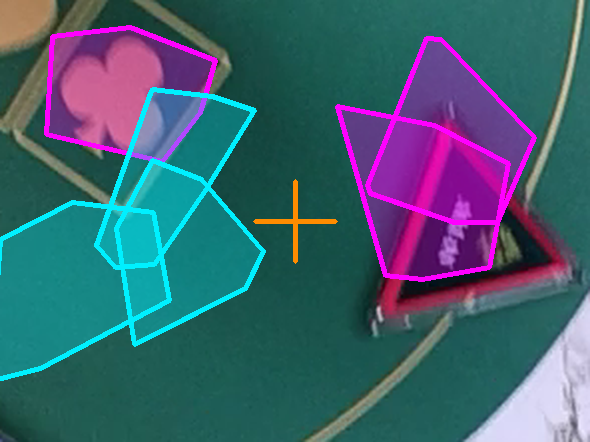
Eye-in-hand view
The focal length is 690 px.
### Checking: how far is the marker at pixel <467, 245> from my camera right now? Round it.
20cm

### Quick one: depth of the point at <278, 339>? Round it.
21cm

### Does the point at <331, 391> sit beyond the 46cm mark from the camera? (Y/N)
N

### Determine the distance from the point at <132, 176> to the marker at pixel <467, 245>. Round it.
10cm

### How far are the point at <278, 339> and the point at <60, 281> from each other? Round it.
7cm

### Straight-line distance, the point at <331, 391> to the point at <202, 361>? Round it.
4cm

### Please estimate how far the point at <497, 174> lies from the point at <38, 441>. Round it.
17cm

